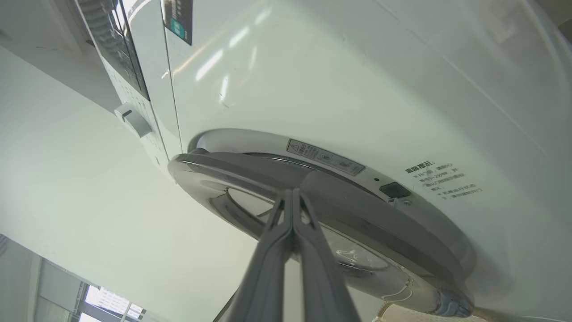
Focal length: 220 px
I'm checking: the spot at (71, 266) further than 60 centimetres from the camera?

Yes

